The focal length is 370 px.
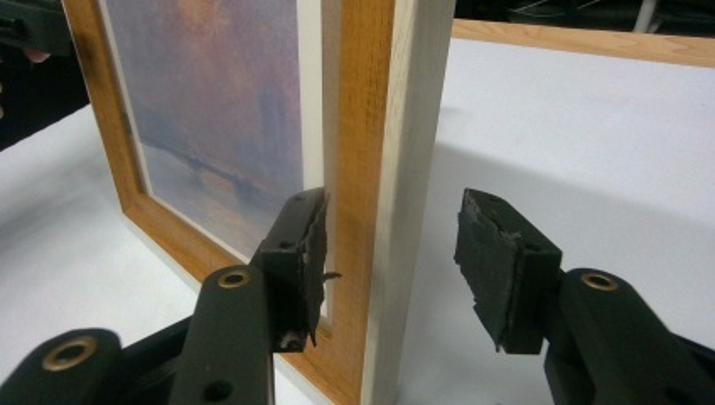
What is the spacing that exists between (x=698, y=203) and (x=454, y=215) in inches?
4.91

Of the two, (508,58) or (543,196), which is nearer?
(543,196)

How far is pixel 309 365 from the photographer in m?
0.15

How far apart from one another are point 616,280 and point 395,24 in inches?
2.48

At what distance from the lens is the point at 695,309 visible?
0.16 m

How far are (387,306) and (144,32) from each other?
18.1cm

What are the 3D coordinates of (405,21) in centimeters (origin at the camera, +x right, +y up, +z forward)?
(0.9, 3.5, 7.1)

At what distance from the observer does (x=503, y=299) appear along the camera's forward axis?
7.5 centimetres

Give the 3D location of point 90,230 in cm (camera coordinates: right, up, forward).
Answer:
(-22.0, -2.3, 30.0)

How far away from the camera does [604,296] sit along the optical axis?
6.1cm

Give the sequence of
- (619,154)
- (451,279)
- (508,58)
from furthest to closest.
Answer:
1. (508,58)
2. (619,154)
3. (451,279)

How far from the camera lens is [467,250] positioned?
0.303 ft

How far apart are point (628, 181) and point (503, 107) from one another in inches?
4.13

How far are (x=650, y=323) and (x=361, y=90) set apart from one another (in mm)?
67

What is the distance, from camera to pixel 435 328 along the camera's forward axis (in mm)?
179

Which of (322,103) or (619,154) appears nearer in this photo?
(322,103)

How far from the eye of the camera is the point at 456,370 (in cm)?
16.5

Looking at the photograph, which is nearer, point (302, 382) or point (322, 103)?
point (322, 103)

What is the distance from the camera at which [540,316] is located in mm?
73

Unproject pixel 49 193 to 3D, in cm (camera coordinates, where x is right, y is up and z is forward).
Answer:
(-30.0, 0.9, 35.6)

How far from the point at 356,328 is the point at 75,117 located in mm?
541

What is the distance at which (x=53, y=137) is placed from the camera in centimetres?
44.5

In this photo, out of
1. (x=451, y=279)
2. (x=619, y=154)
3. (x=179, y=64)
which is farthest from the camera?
(x=619, y=154)
